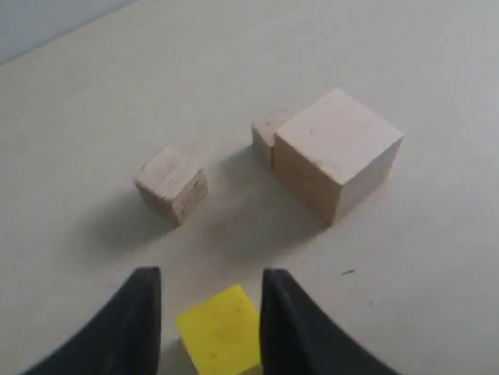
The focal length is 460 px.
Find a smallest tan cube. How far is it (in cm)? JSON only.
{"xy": [171, 183], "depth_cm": 43.3}
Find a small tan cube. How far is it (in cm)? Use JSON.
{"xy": [335, 151], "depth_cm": 39.9}
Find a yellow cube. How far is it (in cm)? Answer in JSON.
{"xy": [219, 328], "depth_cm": 34.8}
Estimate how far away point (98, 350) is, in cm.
7.8
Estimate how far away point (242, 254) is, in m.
0.439
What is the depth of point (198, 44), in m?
0.595
